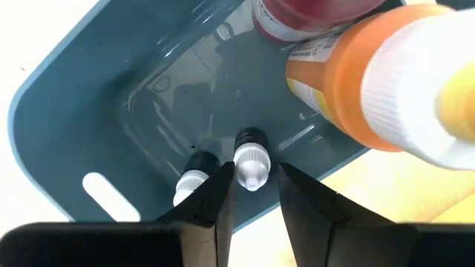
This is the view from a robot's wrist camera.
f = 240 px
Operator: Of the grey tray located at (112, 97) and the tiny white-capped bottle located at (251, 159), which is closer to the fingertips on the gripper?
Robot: the tiny white-capped bottle
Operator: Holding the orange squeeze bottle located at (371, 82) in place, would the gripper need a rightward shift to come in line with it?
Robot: yes
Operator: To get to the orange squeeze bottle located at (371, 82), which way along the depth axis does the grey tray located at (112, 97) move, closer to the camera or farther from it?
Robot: closer
